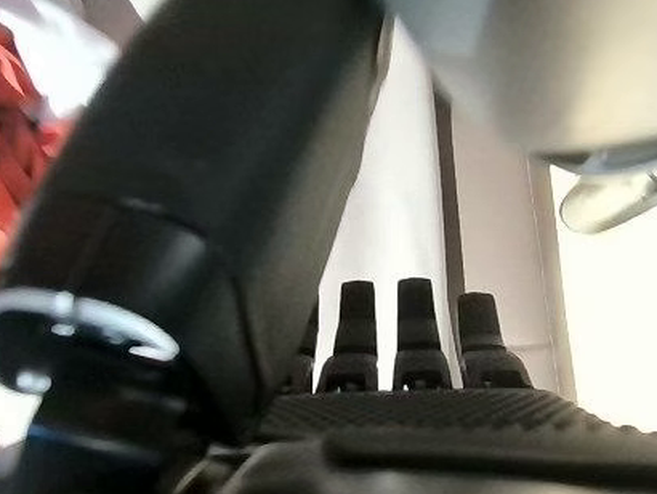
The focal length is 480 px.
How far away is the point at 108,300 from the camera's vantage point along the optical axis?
50 mm

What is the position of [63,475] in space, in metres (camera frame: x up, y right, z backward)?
(-0.025, -0.029, -0.053)

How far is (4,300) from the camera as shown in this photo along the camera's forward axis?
0.054 metres

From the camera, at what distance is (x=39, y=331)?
0.055 meters

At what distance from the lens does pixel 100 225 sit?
53 mm

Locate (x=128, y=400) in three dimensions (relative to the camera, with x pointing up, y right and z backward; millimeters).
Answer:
(-17, -23, -55)

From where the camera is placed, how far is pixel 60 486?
5.3cm

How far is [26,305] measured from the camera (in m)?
0.053

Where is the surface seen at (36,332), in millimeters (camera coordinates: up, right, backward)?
(-10, -33, -56)

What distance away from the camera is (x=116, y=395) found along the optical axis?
5.5 centimetres

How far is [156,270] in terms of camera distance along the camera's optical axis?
5.3 cm

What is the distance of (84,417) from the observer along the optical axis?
0.053 metres
